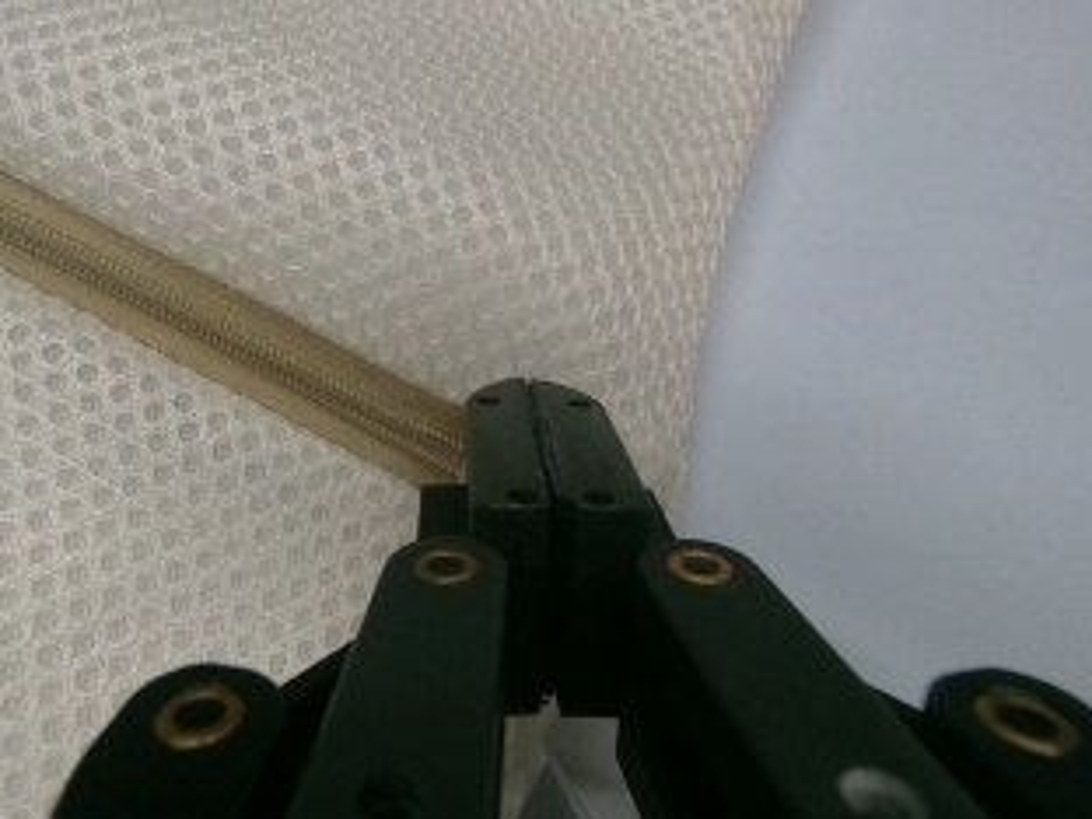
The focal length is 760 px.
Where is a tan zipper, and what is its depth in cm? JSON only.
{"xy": [99, 271], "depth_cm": 9.9}
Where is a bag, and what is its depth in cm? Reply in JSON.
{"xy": [148, 246], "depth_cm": 10.0}
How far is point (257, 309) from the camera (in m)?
0.10
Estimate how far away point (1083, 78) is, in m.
0.16
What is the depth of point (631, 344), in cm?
12.5
